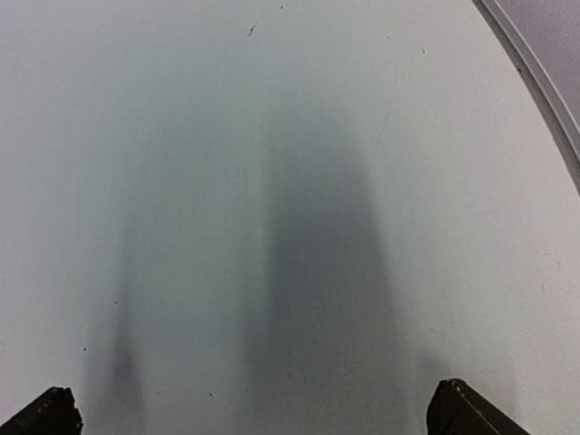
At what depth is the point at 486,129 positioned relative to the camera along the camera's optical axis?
0.167 m

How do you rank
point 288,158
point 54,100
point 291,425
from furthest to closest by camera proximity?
point 54,100 → point 288,158 → point 291,425

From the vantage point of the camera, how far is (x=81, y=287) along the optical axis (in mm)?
137

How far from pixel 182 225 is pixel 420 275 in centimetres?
8.6

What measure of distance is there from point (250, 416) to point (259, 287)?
0.043 metres

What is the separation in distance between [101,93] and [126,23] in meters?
0.061

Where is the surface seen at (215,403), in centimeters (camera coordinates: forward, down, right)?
(11.8, 5.8, -2.2)

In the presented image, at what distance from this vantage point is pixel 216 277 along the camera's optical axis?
0.453 ft

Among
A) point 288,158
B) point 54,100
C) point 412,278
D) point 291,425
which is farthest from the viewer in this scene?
point 54,100

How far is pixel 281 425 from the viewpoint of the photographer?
4.51 inches

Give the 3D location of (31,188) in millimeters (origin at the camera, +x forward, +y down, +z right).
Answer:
(158, -12, -114)

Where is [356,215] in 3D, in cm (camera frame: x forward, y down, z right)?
(14.8, -0.1, 2.4)

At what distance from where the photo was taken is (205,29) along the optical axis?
0.670ft

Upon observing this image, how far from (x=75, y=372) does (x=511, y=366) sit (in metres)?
0.147

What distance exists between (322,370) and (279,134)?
0.308 feet

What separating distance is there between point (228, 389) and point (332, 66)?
5.75 inches

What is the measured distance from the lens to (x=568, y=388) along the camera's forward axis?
4.49 inches

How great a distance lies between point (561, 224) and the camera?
144mm

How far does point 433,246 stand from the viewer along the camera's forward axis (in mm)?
142

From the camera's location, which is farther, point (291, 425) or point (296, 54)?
point (296, 54)

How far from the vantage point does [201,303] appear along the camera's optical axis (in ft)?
0.439

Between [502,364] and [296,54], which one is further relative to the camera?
[296,54]

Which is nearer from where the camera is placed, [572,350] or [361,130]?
[572,350]
